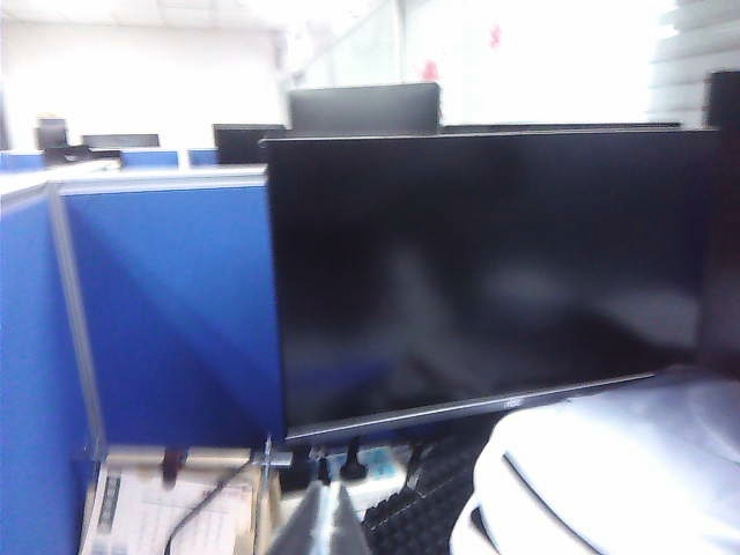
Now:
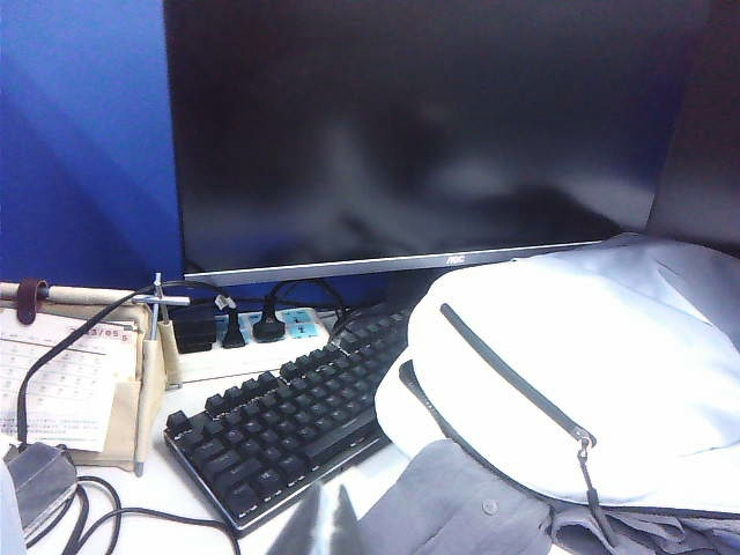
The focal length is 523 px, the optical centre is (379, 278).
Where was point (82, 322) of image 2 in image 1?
[212, 486]
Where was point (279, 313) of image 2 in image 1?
[361, 455]
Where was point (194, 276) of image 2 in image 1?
[294, 439]
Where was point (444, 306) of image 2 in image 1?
[506, 455]
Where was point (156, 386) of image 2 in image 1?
[265, 537]
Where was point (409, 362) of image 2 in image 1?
[477, 509]
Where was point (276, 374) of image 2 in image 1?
[361, 517]
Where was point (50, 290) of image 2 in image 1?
[187, 460]
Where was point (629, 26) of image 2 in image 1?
[645, 198]
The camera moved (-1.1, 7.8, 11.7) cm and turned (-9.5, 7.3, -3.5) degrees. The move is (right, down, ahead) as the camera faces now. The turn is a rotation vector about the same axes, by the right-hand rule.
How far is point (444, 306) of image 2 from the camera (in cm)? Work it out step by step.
Match in image 1: (506, 455)
Lens distortion: small
Corrected for the turn = (506, 455) rotated by (9.5, -7.3, 3.5) degrees = (426, 365)
Parallax in y = 365 - 306 = 59 px
Pixels from centre = 365 - 278 = 87 px
Depth = (focal length * move down - pixels from centre * move ahead) / parallax = (523 * 7.8 - 87 * 11.7) / 59 = (4079.4 - 1017.9) / 59 = 3061.5 / 59 = 51.9 cm
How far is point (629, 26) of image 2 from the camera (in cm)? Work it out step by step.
Match in image 1: (645, 198)
Lens distortion: small
Corrected for the turn = (645, 198) rotated by (9.5, -7.3, 3.5) degrees = (580, 128)
Parallax in y = 128 - 26 = 102 px
Pixels from centre = 128 - 278 = -150 px
Depth = (focal length * move down - pixels from centre * move ahead) / parallax = (523 * 7.8 - (-150) * 11.7) / 102 = (4079.4 - (-1755)) / 102 = 5834.4 / 102 = 57.2 cm
